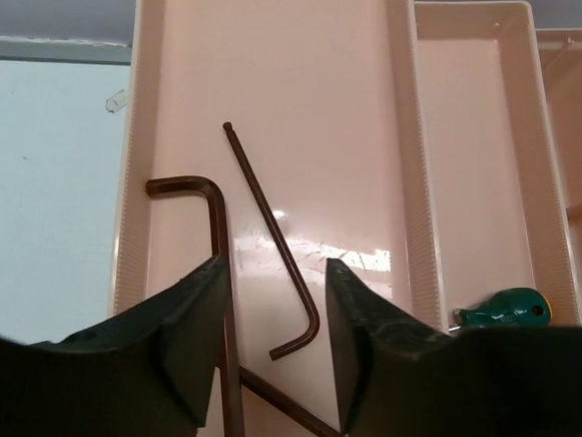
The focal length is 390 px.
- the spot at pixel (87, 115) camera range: 0.468 m
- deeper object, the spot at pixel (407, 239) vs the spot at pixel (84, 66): the spot at pixel (84, 66)
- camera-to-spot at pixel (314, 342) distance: 0.219 m
